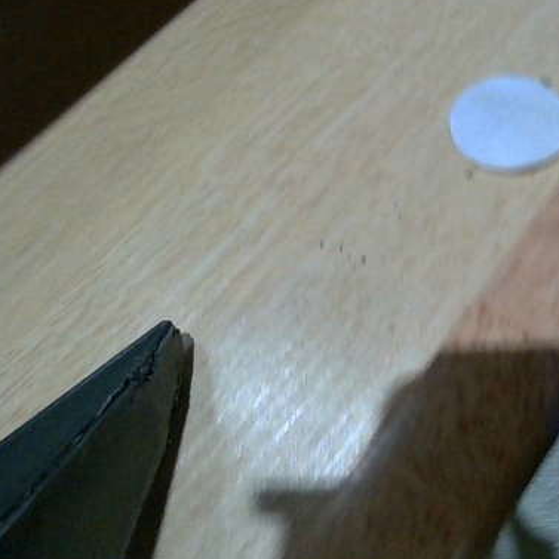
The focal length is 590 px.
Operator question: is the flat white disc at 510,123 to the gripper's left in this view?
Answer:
No
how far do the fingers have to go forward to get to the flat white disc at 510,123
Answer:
Approximately 4.0cm
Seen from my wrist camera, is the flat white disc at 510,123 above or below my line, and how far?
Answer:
Up: 2.6cm
